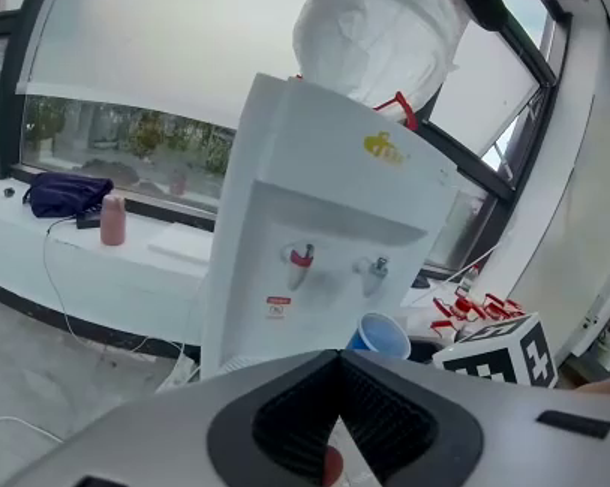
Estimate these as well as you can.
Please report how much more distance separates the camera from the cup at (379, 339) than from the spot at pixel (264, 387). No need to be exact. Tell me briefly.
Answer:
Around 19 centimeters, I think.
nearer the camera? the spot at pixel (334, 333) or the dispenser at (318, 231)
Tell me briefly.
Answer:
The dispenser at (318, 231), by the look of it.
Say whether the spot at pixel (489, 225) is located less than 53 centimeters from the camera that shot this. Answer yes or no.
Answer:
No
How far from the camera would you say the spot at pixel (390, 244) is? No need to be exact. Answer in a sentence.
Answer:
I'd estimate 31 centimeters.
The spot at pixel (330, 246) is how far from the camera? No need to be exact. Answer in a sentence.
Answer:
It's 30 centimeters away.
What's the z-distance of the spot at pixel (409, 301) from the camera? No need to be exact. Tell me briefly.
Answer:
Estimated at 85 centimeters.
